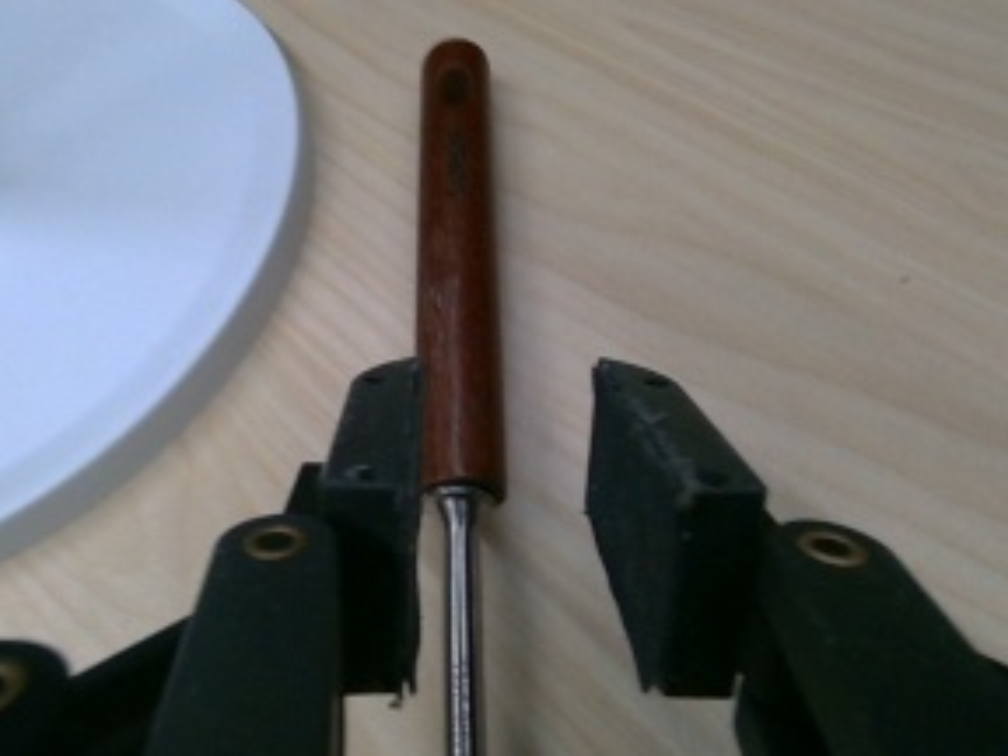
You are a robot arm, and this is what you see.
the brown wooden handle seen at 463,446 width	1.7 cm
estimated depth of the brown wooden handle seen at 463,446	13.2 cm
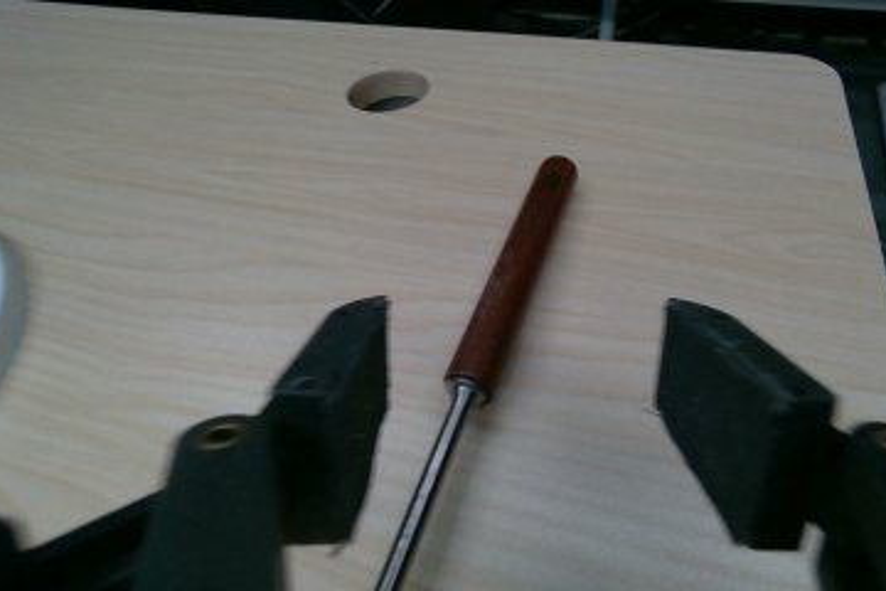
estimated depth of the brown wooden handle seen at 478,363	16.7 cm
